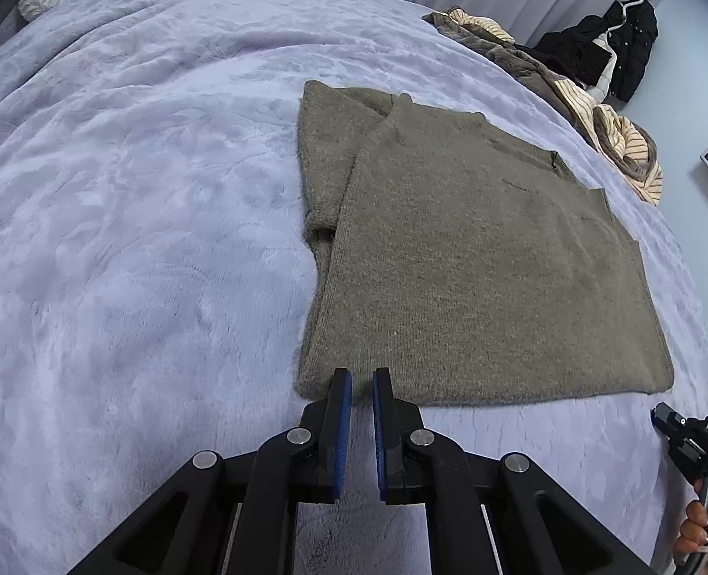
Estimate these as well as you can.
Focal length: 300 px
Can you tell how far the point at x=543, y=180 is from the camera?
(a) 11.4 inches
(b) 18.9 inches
a

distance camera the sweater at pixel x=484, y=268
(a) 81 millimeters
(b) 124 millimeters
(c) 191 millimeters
c

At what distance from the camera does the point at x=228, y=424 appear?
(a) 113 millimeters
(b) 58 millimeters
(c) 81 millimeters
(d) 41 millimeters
a

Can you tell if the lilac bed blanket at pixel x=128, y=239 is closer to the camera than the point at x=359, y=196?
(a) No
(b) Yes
b

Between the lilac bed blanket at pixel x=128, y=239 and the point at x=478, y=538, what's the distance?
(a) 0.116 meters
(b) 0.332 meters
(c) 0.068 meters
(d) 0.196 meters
d

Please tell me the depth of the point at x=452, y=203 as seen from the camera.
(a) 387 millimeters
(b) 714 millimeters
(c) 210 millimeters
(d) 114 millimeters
c

